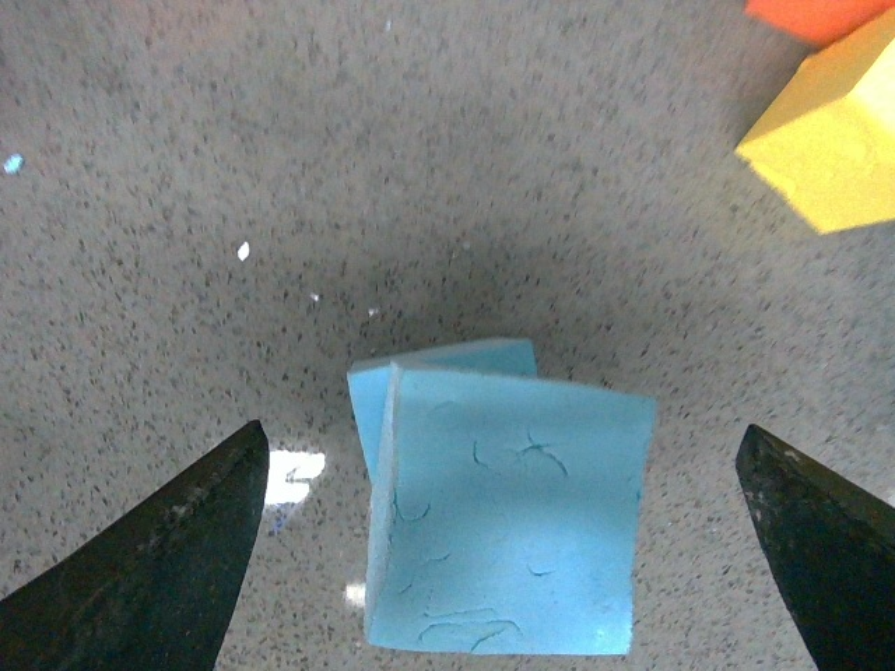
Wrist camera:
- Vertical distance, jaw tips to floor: 0.136m
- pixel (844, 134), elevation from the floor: 0.052m
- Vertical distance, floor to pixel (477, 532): 0.117m
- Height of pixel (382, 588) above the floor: 0.117m
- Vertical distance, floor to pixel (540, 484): 0.117m
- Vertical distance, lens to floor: 0.235m
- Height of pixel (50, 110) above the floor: 0.000m
